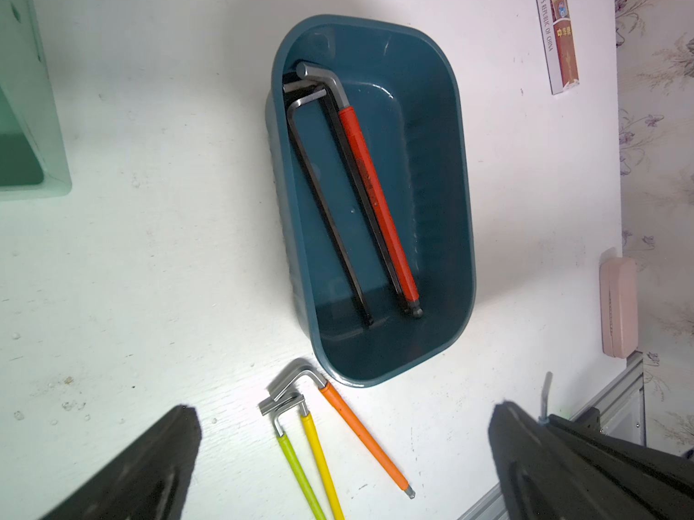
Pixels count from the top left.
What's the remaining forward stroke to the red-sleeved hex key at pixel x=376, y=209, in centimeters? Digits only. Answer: 20.9
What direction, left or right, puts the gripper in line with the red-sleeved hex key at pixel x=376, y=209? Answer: right
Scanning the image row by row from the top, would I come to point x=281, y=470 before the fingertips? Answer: no
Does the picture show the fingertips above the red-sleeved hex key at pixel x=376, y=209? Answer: no
